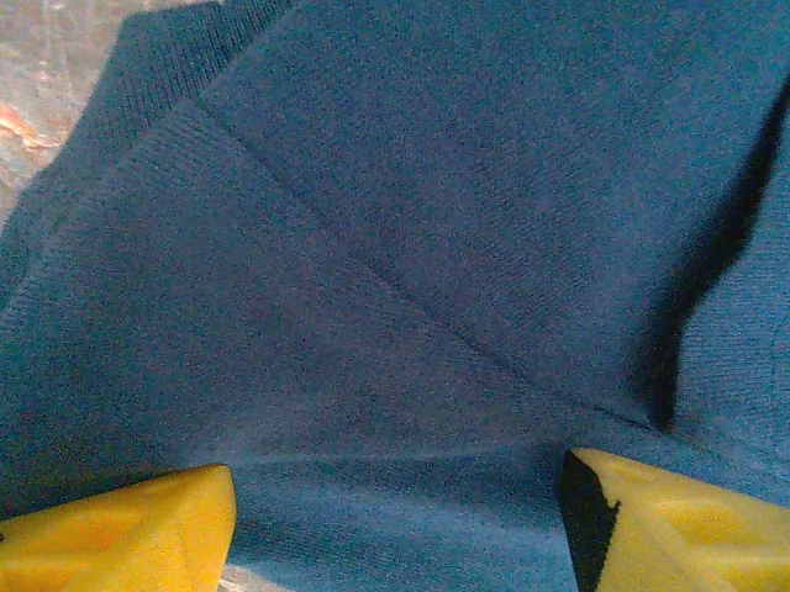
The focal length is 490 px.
Where does the navy cloth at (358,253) sit laterally compared with the fingertips? No need to be exact. Say it as you would aloud.
=> Left six millimetres
Figure out if the end effector must move up or down in its own image frame to point at the navy cloth.
=> Up
